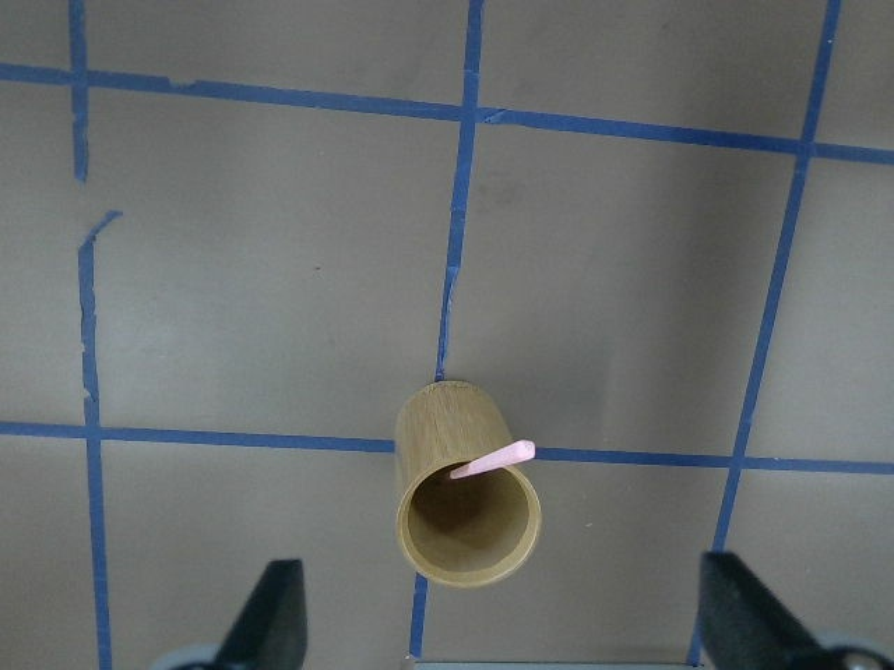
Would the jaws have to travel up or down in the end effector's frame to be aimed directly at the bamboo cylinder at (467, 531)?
down
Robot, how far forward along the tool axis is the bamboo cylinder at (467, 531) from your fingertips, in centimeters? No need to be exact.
25
